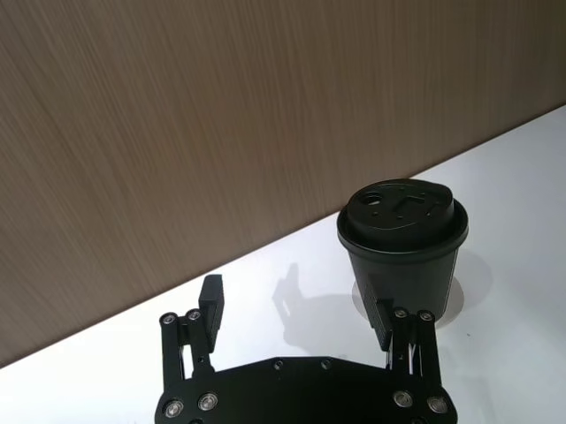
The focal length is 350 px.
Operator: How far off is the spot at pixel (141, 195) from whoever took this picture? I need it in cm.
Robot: The depth is 34.0 cm.
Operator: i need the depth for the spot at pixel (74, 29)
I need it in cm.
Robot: That's 26.8 cm.
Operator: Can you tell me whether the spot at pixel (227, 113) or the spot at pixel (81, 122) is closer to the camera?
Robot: It's the spot at pixel (81, 122).
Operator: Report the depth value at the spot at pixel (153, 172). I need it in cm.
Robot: It's roughly 33.7 cm from the lens.
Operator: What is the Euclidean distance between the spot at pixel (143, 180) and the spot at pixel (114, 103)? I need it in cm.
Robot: I get 7.4 cm.
